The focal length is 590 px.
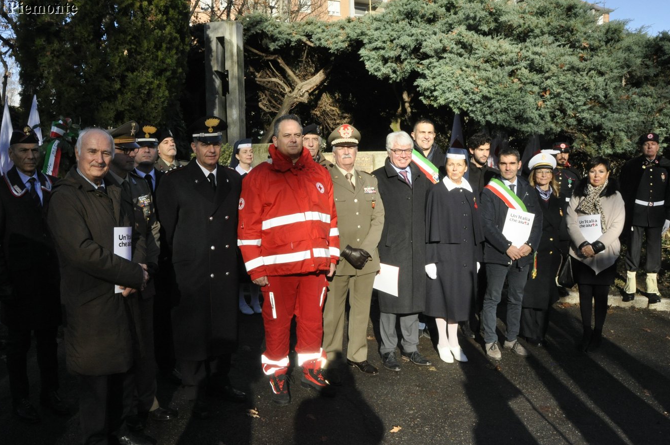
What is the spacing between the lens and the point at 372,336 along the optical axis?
22.7 feet

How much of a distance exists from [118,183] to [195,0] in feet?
67.9

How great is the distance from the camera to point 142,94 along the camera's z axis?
1129 cm

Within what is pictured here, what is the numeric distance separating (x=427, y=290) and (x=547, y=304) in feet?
4.77

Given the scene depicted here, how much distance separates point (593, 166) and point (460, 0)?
6820 mm

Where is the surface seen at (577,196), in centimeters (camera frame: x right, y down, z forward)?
(271, -29, 668)

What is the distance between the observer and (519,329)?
6.61 m

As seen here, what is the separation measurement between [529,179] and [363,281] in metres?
2.48

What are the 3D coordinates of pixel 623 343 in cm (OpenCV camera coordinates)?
(316, 133, 654)

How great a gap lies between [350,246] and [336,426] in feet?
5.48

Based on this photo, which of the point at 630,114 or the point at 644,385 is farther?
the point at 630,114

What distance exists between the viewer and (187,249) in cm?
463

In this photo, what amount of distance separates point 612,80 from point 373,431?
9.22 meters

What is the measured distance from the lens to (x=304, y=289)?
193 inches

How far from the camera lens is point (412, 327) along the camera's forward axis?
5.97 metres

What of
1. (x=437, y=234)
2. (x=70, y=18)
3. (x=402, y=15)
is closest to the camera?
(x=437, y=234)

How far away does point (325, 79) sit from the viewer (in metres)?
16.1

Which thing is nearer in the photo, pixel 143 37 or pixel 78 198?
pixel 78 198

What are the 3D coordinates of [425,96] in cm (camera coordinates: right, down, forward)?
(191, -266, 1256)

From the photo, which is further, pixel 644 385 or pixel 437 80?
pixel 437 80

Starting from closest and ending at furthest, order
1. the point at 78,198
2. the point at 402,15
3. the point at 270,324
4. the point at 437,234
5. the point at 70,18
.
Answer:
the point at 78,198 → the point at 270,324 → the point at 437,234 → the point at 70,18 → the point at 402,15

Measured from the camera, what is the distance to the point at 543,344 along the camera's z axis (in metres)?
6.57

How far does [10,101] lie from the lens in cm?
3150
